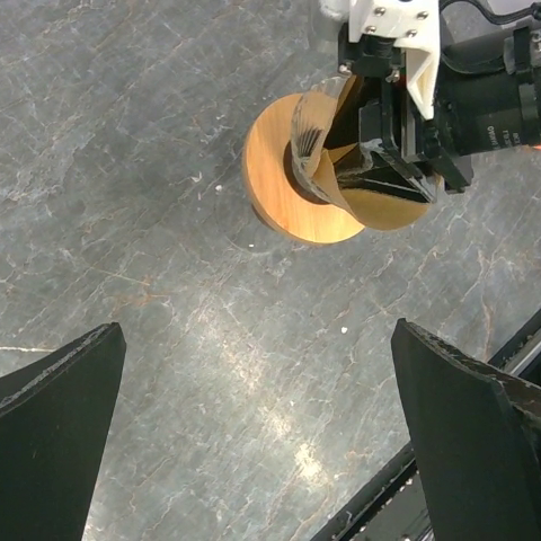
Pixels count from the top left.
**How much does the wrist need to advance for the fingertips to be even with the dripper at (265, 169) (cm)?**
20.8 cm

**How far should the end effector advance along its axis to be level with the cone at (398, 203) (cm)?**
13.7 cm

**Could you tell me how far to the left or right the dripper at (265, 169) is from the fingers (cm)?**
right by 0.4 cm

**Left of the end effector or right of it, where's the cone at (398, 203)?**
right

